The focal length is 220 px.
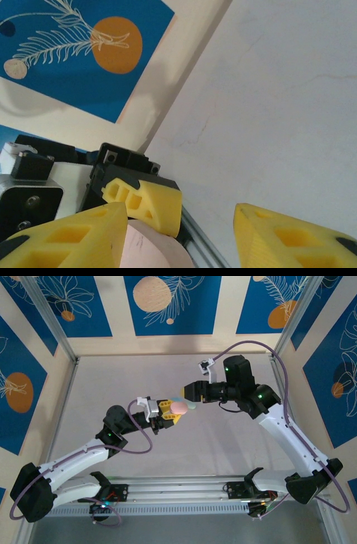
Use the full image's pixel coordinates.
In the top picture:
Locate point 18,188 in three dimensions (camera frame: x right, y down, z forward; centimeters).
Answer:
(-10.1, 3.5, 13.9)

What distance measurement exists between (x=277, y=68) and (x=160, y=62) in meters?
0.389

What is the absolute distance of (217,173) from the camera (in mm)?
527

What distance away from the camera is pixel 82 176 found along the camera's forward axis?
0.191 meters

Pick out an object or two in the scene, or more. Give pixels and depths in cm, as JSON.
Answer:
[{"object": "case", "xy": [151, 251], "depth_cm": 11.3}]

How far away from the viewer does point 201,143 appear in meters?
0.598

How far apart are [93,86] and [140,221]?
2.034ft

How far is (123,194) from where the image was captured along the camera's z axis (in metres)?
0.152

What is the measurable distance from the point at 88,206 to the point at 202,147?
0.437 meters

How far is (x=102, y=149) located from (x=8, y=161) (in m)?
0.066

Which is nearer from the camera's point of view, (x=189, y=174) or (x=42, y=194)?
(x=42, y=194)

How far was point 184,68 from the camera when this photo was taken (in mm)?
804

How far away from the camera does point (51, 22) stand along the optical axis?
56.0cm

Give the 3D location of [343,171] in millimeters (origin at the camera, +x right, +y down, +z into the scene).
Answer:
(266, 60, 346)

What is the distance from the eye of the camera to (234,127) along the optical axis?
0.535 meters

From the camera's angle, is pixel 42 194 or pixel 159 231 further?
pixel 42 194

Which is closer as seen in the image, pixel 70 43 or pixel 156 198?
pixel 156 198

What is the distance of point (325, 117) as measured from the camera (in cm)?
39.3
